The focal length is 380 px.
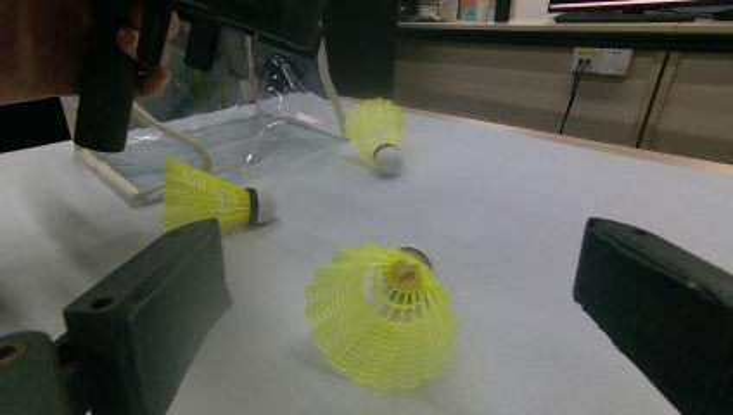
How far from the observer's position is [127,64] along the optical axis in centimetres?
19.1

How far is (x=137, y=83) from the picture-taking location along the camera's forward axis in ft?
0.657

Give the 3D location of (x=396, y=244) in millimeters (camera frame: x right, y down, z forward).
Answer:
(21, 26, 258)

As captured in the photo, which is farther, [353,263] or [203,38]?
[203,38]

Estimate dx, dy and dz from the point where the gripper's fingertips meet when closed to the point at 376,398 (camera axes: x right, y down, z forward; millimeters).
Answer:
(-5, 73, 43)

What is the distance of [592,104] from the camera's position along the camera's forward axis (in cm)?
144.2

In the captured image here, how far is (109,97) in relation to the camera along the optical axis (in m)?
0.192

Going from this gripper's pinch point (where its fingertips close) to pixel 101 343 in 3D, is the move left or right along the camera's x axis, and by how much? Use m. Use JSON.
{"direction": "left", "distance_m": 0.046}

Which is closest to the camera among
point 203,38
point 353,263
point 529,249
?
point 353,263

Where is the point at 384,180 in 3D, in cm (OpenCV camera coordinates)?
(1.7, -2.4, 35.3)

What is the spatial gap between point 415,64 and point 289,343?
6.417 feet

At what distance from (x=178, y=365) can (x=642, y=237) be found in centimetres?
9.2

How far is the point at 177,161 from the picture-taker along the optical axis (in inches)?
9.67

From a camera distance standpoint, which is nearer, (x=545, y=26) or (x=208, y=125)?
(x=208, y=125)

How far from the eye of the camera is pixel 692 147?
128.2cm

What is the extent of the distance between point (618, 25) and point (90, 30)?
1599mm

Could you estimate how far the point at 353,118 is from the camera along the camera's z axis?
0.395 meters

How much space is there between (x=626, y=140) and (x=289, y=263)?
158.0 cm

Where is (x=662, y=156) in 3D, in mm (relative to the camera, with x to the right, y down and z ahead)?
(355, -60, 445)

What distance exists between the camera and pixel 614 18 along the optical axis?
134.7 centimetres

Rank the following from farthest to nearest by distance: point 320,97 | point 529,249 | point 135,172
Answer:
point 320,97
point 135,172
point 529,249

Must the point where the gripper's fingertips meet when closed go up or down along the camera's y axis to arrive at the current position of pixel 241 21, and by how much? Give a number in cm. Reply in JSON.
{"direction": "up", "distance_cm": 7.9}

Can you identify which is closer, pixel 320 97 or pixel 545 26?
pixel 320 97

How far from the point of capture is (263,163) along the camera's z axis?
0.400 meters

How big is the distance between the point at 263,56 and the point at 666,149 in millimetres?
1500

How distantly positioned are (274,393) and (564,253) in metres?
0.194

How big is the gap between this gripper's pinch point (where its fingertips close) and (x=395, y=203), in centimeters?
20.1
